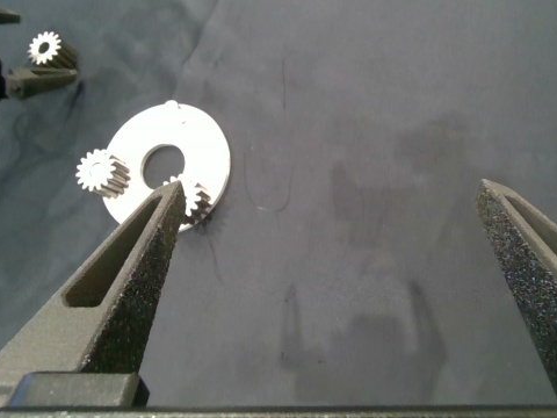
[request] What's the z-distance of the disc at <209, 151> from the camera in mm? A rough figure will do.
[reply] 377 millimetres
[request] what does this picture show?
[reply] a gripper's two dark fingers over a dark grey surface, with a pale ring-shaped plate carrying small gears on the left and another gear by a dark gripper-like part in the top left corner.
[request] Which is nearer in depth, point <72, 372> or point <204, 40>?
[reply] point <72, 372>
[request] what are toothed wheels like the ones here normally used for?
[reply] they mesh with other toothed parts to pass on turning motion.
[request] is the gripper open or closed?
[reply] open
[request] Please report the distance between the lens and point <361, 98>. [mm] A rough figure will do.
[reply] 362 millimetres
